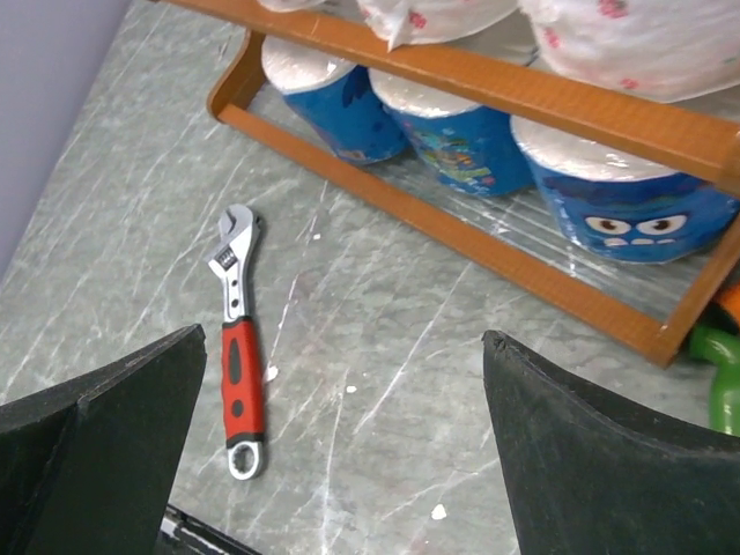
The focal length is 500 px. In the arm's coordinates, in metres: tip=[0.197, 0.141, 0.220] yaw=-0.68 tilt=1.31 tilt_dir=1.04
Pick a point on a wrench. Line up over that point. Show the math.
Wrench: at (239, 222)
Spot straight below the gripper: (513, 419)
Gap right in the picture ≈ -0.233 m
Gap up in the picture ≈ 0.194 m
Picture right, in the arm's axes = (cos(yaw), sin(yaw)) = (cos(-0.68), sin(-0.68)) = (0.778, -0.629)
Picture up, in the arm's axes = (-sin(yaw), cos(yaw)) = (0.629, 0.778)
Move = gap right · picture right + gap up · picture up = -0.233 · (0.778, -0.629) + 0.194 · (0.629, 0.778) = (-0.059, 0.297) m
Target = tip + move = (0.197, 0.141) + (-0.059, 0.297) = (0.138, 0.438) m
Length of the move = √((-0.059)² + 0.297²) = 0.303 m
Lined up already (within 0.02 m)? 0.303 ≥ 0.02, so no
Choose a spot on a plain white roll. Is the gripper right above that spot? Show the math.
Plain white roll: at (504, 43)
Spot straight below the gripper: (513, 419)
Gap right in the picture ≈ 0.049 m
Gap up in the picture ≈ 0.164 m
Picture right, in the arm's axes = (cos(yaw), sin(yaw)) = (cos(-0.68), sin(-0.68)) = (0.778, -0.629)
Picture up, in the arm's axes = (-sin(yaw), cos(yaw)) = (0.629, 0.778)
Move = gap right · picture right + gap up · picture up = 0.049 · (0.778, -0.629) + 0.164 · (0.629, 0.778) = (0.141, 0.097) m
Target = tip + move = (0.197, 0.141) + (0.141, 0.097) = (0.338, 0.238) m
Length of the move = √(0.141² + 0.097²) = 0.171 m
Lined up (within 0.02 m)? 0.171 ≥ 0.02, so no
